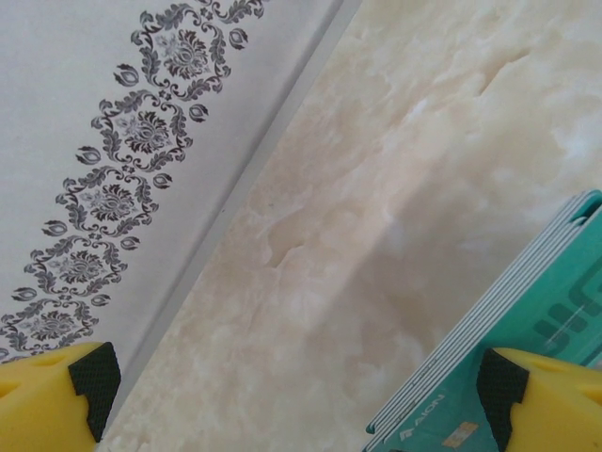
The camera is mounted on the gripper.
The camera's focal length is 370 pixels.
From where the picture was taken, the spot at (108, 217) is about 27.9 centimetres away.
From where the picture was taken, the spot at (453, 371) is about 9.5 centimetres away.
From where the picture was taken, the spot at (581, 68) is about 16.0 centimetres away.
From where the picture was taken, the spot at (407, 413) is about 10.1 centimetres away.
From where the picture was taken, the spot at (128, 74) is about 23.4 centimetres away.
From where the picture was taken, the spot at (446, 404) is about 10.1 centimetres away.
